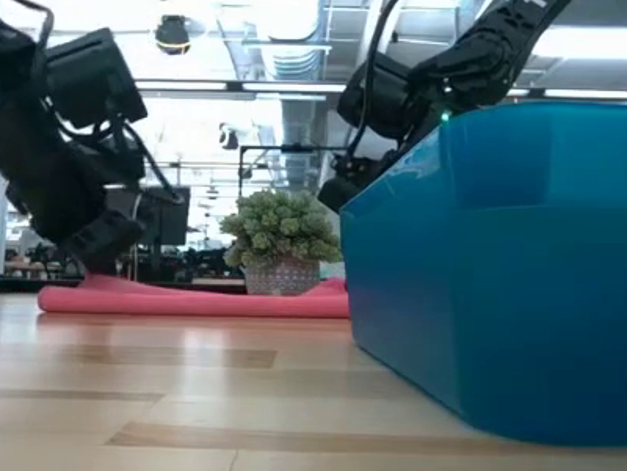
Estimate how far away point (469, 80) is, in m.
0.467
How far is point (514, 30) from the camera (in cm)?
45.4
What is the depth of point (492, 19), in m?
0.461
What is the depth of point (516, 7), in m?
0.466
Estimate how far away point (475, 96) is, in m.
0.488
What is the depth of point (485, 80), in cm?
46.2
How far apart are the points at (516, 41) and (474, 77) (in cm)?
4.5
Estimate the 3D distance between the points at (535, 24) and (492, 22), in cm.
3.7
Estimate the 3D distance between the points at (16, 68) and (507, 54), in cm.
42.7
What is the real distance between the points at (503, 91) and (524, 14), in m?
0.070
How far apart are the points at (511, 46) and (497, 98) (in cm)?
5.8
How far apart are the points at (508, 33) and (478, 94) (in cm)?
5.7
